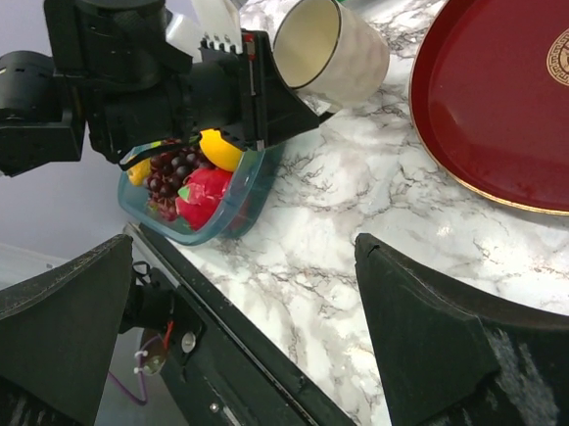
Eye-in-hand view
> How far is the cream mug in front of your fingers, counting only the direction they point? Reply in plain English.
For the fingertips to be even with the cream mug, the arm must advance 0.298 metres.
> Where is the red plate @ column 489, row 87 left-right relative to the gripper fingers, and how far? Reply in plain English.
I need to move sideways to line up with the red plate, and the move is 0.230 metres right.
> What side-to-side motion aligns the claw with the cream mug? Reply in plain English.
To be in line with the cream mug, the fingertips should slide 0.070 metres right.
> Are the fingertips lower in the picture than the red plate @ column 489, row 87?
Yes.
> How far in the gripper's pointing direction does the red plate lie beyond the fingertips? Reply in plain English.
The forward offset of the red plate from the gripper's fingertips along the gripper's pointing direction is 0.231 metres.
